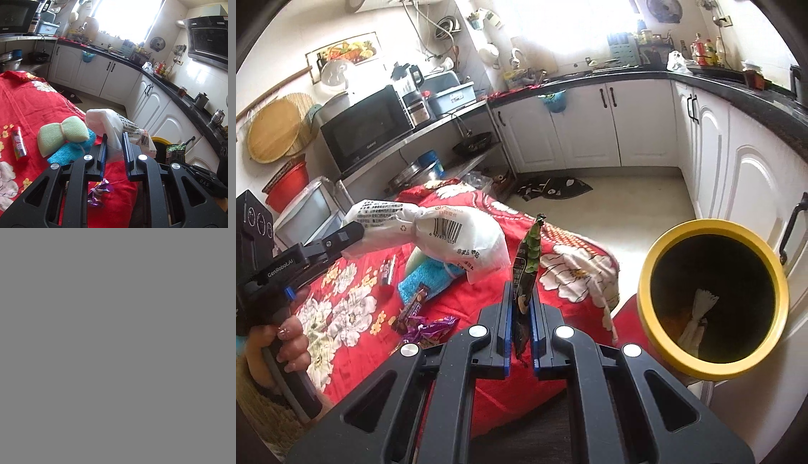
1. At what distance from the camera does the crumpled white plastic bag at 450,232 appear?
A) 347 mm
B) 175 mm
B)
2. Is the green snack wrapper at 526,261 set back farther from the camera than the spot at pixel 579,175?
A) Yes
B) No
B)
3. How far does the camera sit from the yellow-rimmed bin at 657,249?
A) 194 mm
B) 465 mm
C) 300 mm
C)
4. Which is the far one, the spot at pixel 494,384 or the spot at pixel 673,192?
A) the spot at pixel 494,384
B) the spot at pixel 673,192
B)
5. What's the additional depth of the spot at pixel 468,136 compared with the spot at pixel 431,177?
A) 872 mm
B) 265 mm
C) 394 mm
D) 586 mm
D)
